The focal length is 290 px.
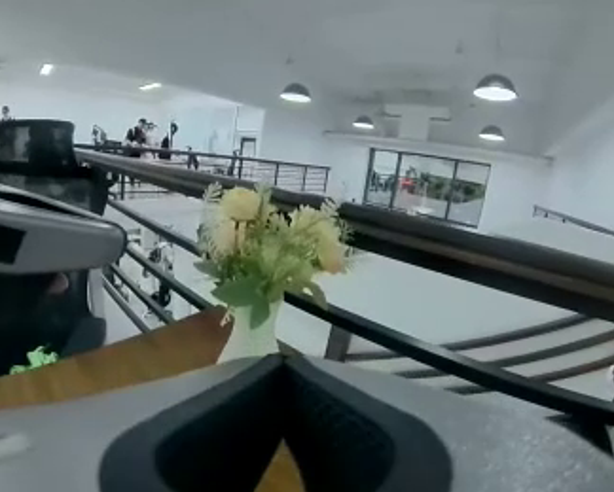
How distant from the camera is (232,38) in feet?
11.609

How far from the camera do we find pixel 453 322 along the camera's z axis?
1790 millimetres

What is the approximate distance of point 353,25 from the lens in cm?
334.8

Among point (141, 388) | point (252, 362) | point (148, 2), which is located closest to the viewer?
point (141, 388)

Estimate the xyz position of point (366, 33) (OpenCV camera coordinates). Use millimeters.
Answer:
(913, -3038, 3460)

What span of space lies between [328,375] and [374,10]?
4241 millimetres

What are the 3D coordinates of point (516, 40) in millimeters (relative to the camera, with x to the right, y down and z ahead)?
(2725, -2515, 2681)

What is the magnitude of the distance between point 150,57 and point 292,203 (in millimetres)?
3936

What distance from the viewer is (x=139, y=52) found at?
9.283 feet

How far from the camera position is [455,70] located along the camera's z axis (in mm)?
3859

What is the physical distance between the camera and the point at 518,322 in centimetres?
157.7

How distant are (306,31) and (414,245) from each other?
180.06 inches

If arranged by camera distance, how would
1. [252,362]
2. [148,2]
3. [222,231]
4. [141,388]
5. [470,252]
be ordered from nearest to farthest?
1. [141,388]
2. [252,362]
3. [222,231]
4. [470,252]
5. [148,2]

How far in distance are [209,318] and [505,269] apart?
1.794 ft

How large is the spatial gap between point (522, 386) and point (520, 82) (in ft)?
16.987

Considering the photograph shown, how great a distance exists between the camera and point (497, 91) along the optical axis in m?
2.664

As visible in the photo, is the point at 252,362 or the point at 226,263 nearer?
the point at 252,362

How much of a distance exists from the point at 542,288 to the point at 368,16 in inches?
162.91

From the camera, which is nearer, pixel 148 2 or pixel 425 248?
pixel 425 248

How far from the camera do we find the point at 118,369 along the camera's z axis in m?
0.392

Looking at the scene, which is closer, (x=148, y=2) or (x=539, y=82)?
(x=148, y=2)

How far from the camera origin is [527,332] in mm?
1535

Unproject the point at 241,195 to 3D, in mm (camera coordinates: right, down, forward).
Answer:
(-58, -44, 247)
